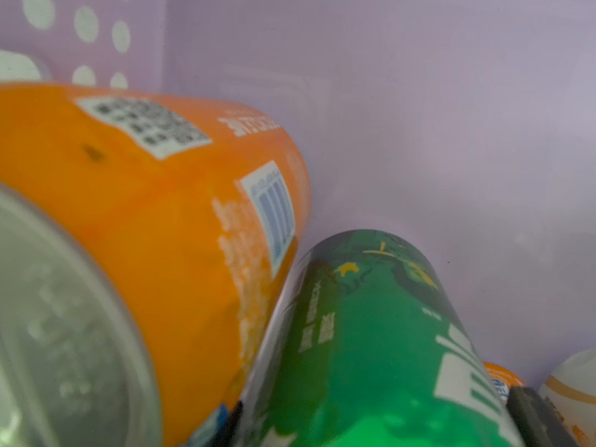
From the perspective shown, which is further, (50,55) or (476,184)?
(476,184)

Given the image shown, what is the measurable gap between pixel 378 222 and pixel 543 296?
0.078 metres

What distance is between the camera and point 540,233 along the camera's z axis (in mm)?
139

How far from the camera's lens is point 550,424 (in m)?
0.063

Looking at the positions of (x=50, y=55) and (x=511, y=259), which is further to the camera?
(x=511, y=259)

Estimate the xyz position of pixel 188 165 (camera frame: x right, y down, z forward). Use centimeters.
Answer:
(-1.7, -0.9, 6.5)

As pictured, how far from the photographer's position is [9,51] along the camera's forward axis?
3.49 inches

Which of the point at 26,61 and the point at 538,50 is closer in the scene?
the point at 26,61

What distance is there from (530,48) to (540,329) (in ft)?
0.359

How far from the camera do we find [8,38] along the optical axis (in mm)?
88

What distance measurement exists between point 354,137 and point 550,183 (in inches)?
3.12

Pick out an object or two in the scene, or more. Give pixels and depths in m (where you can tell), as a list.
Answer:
- barcode (275, 211)
- upright bright green can (366, 331): 0.077 m

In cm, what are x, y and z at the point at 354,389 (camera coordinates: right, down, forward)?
(1.0, 2.6, 6.3)

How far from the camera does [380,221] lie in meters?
0.146

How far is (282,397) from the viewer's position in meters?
0.069

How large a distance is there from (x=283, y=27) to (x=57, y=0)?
0.064 metres

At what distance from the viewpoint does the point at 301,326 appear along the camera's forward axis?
3.51 inches

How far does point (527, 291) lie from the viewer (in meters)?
0.147
